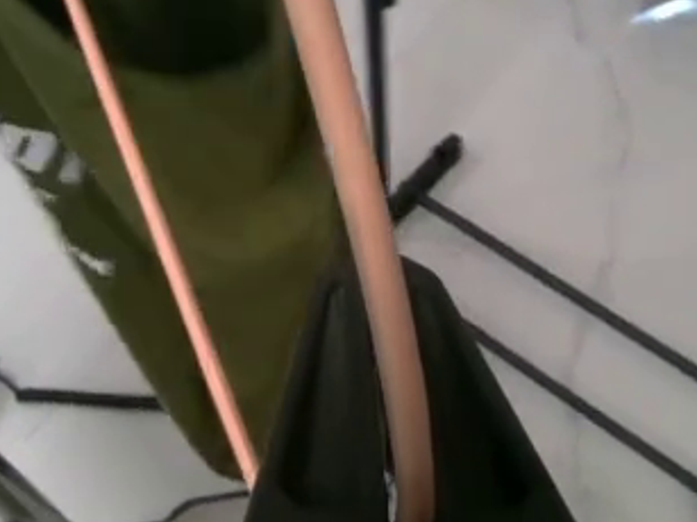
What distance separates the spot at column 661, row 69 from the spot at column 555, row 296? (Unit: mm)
498
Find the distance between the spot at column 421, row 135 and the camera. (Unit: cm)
131.5
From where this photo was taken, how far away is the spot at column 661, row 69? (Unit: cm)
134.2
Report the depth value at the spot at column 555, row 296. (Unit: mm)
1149
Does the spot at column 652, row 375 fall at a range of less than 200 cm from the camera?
Yes.
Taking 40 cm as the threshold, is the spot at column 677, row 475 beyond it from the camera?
Yes.
